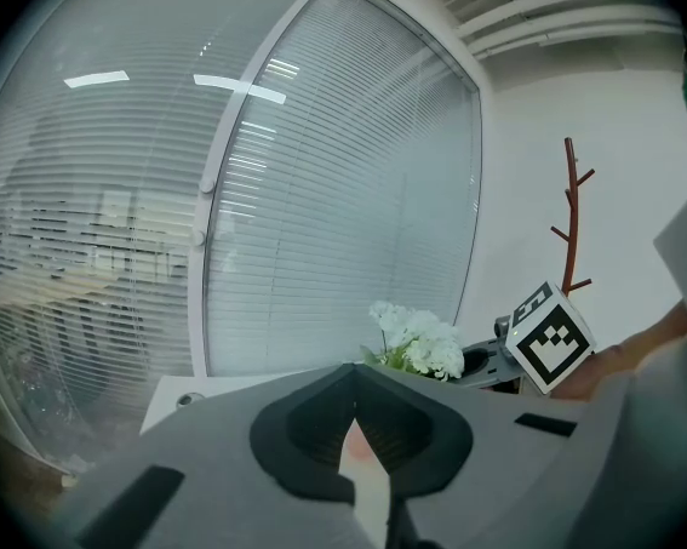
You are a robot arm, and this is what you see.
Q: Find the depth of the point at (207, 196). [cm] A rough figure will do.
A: 31
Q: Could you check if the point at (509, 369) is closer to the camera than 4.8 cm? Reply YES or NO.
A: NO
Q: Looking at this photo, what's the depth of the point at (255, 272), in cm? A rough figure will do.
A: 41
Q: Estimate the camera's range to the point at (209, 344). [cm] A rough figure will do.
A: 38
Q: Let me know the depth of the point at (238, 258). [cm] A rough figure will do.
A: 39
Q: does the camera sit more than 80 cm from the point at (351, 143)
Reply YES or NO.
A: NO
